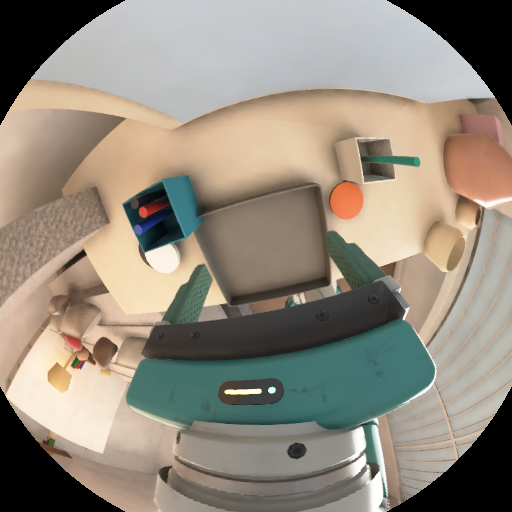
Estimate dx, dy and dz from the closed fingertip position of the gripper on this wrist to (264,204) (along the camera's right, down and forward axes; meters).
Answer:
(0.007, -0.095, 0.154)

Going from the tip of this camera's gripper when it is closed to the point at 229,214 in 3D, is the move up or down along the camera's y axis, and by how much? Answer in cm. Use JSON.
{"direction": "up", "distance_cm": 8.0}

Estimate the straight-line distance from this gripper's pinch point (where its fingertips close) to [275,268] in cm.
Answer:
22.2

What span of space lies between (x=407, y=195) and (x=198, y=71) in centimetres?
45.2

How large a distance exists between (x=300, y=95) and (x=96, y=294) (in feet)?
3.41

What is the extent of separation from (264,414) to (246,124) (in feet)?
1.13

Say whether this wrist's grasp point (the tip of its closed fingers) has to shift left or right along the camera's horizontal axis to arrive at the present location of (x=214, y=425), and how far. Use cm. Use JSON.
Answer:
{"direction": "left", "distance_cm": 1.8}

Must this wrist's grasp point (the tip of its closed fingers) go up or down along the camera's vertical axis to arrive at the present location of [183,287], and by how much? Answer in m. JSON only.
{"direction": "down", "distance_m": 0.023}

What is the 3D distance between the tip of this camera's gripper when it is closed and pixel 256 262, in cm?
21.3

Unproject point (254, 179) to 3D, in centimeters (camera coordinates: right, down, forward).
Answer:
(-0.3, -13.9, 29.3)

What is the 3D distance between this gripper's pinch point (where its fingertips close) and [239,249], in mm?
204

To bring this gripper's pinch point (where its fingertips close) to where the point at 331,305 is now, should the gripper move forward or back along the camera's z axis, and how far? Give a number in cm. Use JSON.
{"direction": "back", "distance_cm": 9.5}

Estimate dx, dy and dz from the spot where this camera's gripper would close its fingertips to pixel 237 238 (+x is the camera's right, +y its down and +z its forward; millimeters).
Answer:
(-45, -36, 188)

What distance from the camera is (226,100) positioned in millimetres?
163

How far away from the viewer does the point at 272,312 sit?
0.06m

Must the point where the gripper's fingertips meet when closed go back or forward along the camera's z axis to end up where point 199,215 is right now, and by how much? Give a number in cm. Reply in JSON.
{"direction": "forward", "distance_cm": 13.6}

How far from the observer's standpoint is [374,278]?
0.07m

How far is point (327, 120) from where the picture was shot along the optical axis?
0.23 meters

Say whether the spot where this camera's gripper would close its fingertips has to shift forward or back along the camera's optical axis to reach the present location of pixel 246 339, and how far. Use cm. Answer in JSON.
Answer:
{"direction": "back", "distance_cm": 9.6}

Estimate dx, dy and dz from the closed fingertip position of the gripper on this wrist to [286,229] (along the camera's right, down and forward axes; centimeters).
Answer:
(5.1, -5.3, 17.6)
